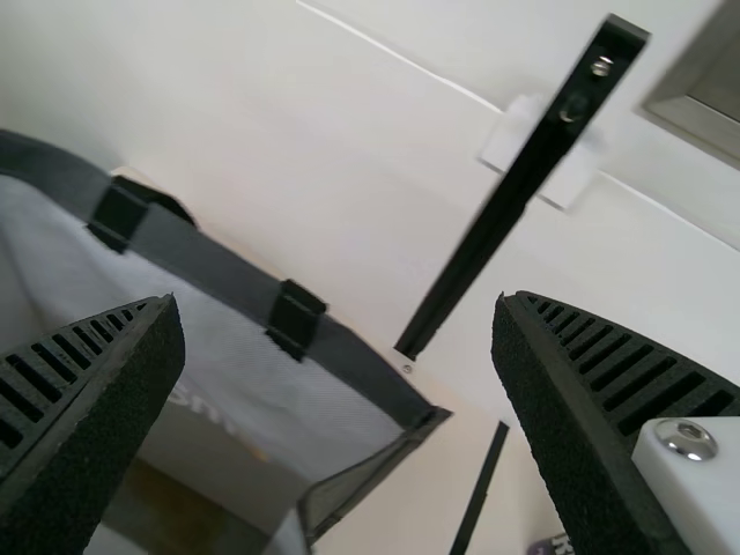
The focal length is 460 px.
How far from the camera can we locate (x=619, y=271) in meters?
0.468

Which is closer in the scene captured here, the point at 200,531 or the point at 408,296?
the point at 200,531

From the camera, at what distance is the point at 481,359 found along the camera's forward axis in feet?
2.102

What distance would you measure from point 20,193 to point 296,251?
45.6 centimetres

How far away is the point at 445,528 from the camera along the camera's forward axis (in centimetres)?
56.7

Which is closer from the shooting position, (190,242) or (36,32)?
(190,242)

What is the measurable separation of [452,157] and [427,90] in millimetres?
74

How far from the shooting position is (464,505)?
0.592 meters

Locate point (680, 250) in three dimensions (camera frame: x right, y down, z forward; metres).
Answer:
(0.294, -0.025, 0.427)

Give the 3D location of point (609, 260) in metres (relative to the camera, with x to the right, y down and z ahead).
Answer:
(0.247, -0.017, 0.467)

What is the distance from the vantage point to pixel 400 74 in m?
0.467

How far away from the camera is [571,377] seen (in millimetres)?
81

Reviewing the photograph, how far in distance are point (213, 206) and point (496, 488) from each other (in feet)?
1.986

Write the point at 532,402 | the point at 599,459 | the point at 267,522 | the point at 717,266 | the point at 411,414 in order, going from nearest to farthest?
the point at 599,459
the point at 532,402
the point at 411,414
the point at 717,266
the point at 267,522

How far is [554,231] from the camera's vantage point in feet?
1.571

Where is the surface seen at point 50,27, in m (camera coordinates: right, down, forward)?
(-0.493, -0.384, 0.691)

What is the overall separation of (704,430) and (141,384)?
0.098 m

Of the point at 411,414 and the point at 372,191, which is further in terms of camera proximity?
the point at 372,191

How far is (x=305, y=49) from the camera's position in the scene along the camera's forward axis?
1.639 feet

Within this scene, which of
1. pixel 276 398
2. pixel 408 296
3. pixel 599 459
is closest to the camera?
pixel 599 459

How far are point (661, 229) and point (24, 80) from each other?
3.346ft

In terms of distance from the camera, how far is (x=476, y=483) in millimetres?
617

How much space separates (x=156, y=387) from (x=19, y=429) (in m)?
0.033
